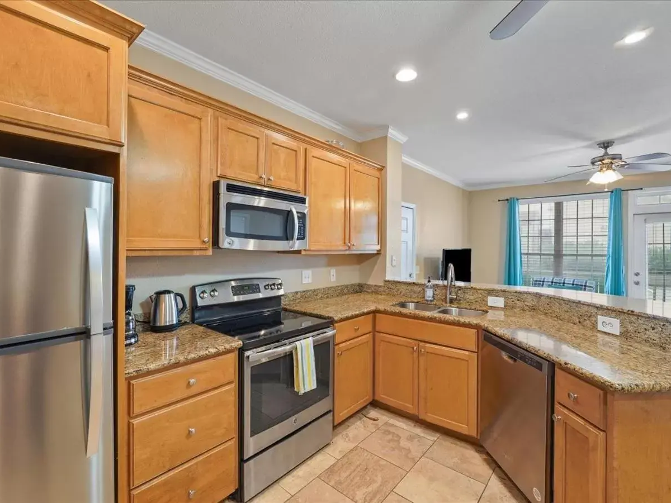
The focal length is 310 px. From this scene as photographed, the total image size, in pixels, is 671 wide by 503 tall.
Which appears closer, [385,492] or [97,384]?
[97,384]

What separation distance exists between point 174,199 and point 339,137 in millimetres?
2045

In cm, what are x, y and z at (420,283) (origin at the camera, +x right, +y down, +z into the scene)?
(83, 31, 308)

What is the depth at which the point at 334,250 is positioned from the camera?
279 cm

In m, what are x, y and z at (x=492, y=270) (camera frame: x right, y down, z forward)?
(3.20, 0.38, 6.43)

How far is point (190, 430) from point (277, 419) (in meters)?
0.53

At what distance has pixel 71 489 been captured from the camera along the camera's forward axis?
3.68 ft

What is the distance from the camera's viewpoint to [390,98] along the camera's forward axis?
267 centimetres

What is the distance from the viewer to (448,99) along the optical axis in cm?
268

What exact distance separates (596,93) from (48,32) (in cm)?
348

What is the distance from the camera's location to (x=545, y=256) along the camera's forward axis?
5955 millimetres

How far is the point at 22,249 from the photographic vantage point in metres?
1.00

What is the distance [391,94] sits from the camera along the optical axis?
2599 millimetres

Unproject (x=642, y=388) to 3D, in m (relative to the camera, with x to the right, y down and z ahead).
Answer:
(1.20, 0.54, 1.24)

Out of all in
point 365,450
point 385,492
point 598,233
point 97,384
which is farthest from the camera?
point 598,233

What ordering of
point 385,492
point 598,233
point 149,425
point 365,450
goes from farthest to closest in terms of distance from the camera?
point 598,233 → point 365,450 → point 385,492 → point 149,425

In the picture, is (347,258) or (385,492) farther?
(347,258)

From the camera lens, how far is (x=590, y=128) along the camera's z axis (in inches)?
129

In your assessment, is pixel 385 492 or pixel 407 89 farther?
pixel 407 89

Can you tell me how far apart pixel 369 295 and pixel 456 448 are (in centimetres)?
152

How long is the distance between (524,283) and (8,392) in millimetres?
7081

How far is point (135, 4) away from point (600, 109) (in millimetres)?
3622

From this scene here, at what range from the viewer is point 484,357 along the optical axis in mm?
2141
